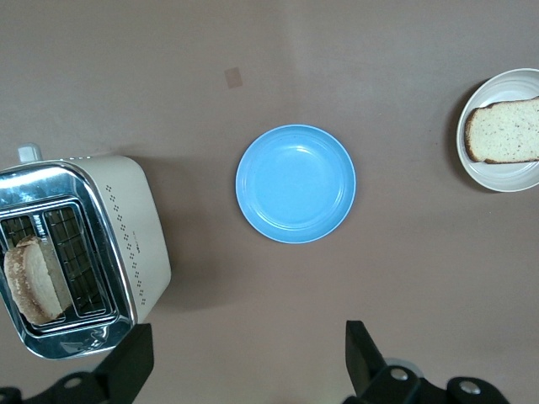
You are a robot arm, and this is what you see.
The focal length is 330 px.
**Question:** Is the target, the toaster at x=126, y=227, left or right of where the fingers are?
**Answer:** left

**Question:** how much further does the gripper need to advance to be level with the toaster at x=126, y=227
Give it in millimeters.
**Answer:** 266 mm

